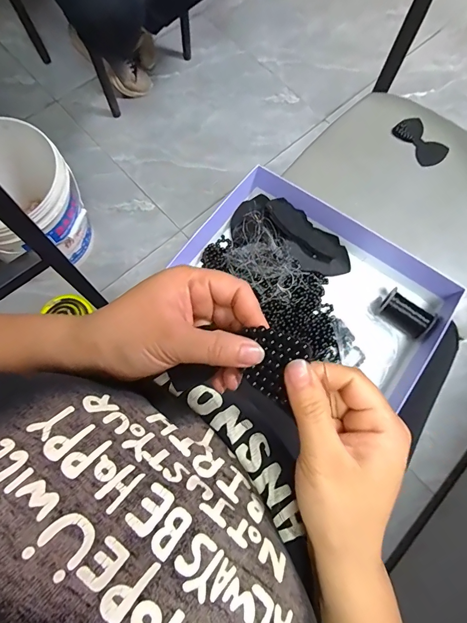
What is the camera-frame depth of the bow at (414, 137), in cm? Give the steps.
Edge pixels: (400, 121), (441, 162)
Actual span parallel to the image plane ≈ 9.9 cm
Apparent span = √((441 - 400)² + (162 - 121)²) = 58 px
Focal length ≈ 360 px
Depth = focal length × actual span / apparent span = 360 × 9.9 / 58 = 61.4 cm
